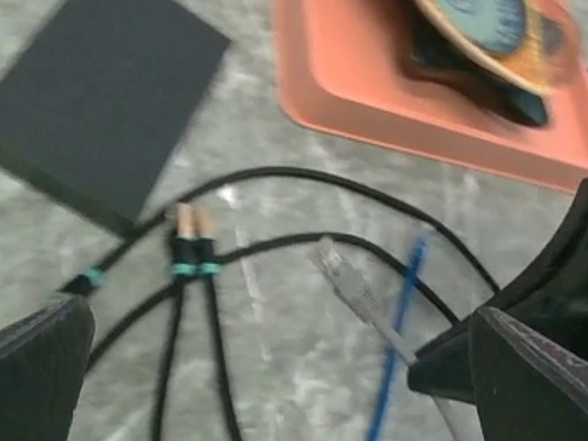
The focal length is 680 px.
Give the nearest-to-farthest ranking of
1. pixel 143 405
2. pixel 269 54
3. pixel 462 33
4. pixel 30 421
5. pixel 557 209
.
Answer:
pixel 30 421 → pixel 143 405 → pixel 269 54 → pixel 462 33 → pixel 557 209

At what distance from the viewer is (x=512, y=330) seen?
4.86 inches

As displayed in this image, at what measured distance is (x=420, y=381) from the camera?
309 mm

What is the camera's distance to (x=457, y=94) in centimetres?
57.8

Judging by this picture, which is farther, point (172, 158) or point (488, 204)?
point (488, 204)

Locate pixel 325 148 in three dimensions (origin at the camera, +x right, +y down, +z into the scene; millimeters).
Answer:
(23, -52, 496)

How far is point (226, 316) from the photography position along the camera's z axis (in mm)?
399

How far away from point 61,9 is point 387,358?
294 millimetres

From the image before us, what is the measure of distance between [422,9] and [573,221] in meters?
0.280

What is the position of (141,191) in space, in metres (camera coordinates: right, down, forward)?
(-0.083, -0.015, 0.373)

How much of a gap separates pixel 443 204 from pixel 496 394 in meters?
0.425

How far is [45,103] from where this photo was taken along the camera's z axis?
364 millimetres

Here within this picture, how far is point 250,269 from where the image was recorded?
1.379ft

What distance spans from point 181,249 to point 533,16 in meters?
0.396

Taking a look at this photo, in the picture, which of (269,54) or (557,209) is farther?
(557,209)

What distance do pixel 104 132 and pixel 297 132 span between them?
0.155 meters

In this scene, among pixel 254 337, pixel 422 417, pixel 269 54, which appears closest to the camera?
pixel 254 337

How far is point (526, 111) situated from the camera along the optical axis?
0.553 meters

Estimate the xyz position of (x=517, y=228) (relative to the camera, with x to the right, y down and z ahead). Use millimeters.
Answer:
(191, 7, 578)

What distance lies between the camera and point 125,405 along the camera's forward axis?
347 millimetres

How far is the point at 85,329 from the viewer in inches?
5.95

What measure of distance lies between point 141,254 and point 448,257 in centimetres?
24.4

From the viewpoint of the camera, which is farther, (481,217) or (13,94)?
(481,217)
